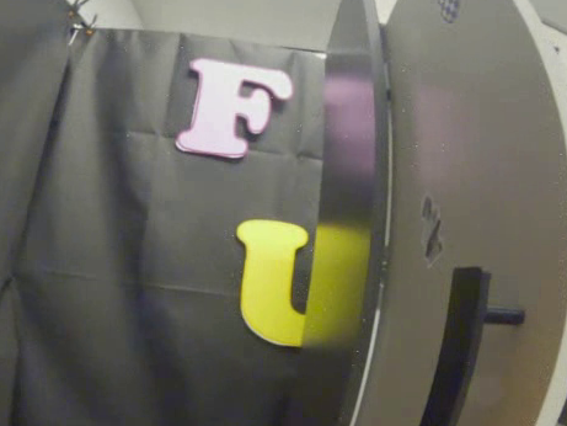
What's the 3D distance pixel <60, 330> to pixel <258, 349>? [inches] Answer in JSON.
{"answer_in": 19.4}
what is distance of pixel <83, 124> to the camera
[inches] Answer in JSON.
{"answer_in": 37.6}
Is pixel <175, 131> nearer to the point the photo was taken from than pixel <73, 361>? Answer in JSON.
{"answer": false}
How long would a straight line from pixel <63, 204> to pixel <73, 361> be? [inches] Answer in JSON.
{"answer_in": 17.7}
